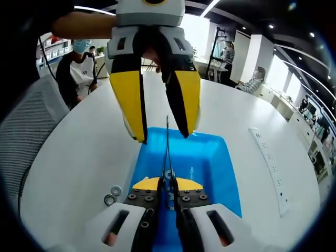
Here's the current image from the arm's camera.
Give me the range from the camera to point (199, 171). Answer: 168 mm
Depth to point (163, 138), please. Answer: 165 mm
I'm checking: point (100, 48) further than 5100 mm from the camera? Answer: no
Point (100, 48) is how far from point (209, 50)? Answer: 3564 mm
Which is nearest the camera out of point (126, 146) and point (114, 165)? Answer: point (114, 165)
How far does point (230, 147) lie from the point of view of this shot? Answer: 220 mm
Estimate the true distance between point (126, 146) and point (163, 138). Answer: 76 mm
